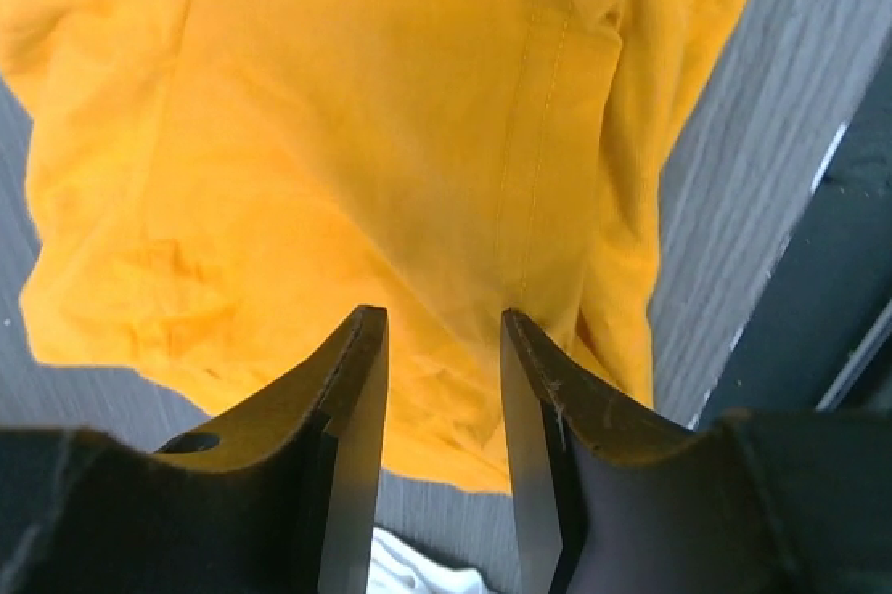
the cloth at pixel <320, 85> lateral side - Left.
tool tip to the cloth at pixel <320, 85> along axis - 5.2 cm.
